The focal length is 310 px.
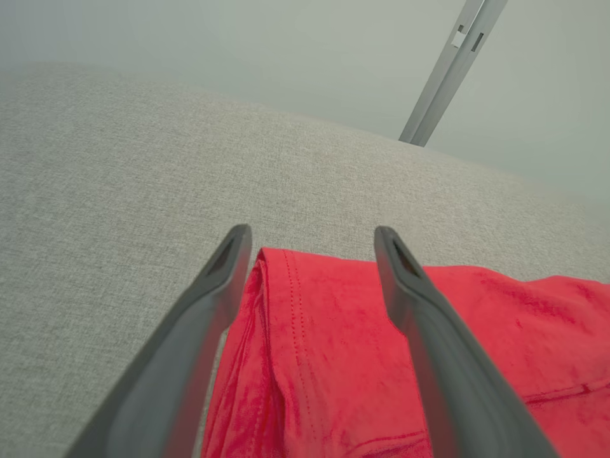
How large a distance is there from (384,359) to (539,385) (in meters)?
0.093

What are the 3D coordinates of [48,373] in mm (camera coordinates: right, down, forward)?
(-115, 65, 134)

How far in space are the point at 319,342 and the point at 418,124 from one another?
0.684 metres

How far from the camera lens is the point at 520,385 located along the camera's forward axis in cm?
16.9

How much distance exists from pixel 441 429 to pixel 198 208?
0.194m

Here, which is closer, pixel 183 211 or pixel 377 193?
pixel 183 211

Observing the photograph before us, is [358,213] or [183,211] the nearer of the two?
[183,211]

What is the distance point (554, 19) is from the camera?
56.4cm

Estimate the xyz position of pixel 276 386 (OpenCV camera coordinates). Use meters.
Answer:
(-0.013, 0.070, 0.139)

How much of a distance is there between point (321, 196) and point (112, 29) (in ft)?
2.103

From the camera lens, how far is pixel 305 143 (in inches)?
12.97

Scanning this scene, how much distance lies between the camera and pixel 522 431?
5.4cm

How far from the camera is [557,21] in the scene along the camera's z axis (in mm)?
567

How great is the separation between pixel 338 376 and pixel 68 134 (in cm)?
27.3

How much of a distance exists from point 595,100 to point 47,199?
974 mm

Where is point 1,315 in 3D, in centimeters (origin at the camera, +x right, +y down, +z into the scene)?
(-14.7, 4.2, 14.2)

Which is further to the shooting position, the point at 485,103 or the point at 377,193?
the point at 485,103

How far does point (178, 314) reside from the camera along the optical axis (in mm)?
70

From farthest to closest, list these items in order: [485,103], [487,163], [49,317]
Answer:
[487,163] > [485,103] > [49,317]

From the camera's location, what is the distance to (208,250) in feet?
0.644

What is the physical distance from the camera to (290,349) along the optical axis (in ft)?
0.497

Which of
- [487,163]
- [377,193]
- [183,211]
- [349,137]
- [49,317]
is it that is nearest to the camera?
[49,317]

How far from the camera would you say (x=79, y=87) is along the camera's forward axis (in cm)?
30.9
